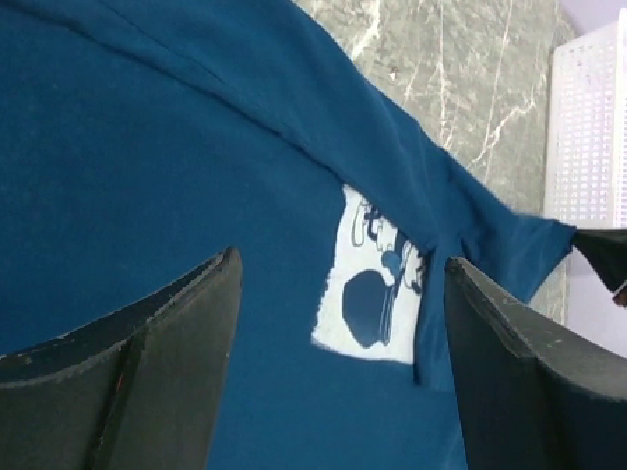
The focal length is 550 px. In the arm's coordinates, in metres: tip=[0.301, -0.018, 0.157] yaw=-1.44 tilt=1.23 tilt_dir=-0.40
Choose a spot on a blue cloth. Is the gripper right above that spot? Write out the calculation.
Blue cloth: at (136, 113)
Spot straight below the gripper: (75, 253)
Error right in the picture ≈ 0.027 m
Error up in the picture ≈ 0.065 m
Picture right, in the arm's axes = (cos(yaw), sin(yaw)) = (cos(-1.44), sin(-1.44)) = (0.130, -0.991)
Picture up, in the arm's axes = (-sin(yaw), cos(yaw)) = (0.991, 0.130)
Move = error right × picture right + error up × picture up = 0.027 × (0.130, -0.991) + 0.065 × (0.991, 0.130) = (0.068, -0.018) m
Goal = tip + move = (0.301, -0.018) + (0.068, -0.018) = (0.369, -0.036) m
Length of the move = √(0.068² + (-0.018)²) = 0.070 m
Lined up (within 0.02 m)? 0.070 ≥ 0.02, so no
